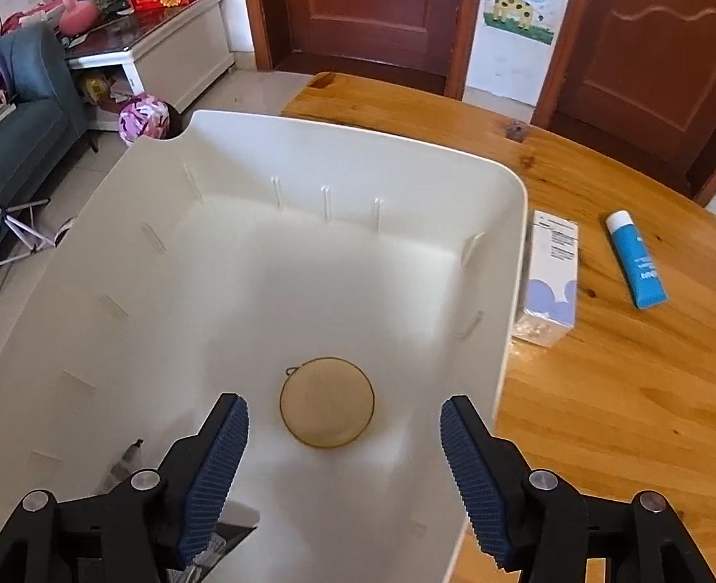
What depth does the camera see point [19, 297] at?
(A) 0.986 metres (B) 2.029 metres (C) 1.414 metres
(A)
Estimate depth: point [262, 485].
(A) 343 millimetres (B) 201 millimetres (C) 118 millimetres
(B)
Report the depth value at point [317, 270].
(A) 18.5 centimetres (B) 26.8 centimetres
(B)
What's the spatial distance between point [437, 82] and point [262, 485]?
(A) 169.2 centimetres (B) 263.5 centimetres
(A)
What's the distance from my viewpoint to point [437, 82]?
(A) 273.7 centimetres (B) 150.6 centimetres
(B)
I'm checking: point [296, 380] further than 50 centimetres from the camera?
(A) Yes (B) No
(B)
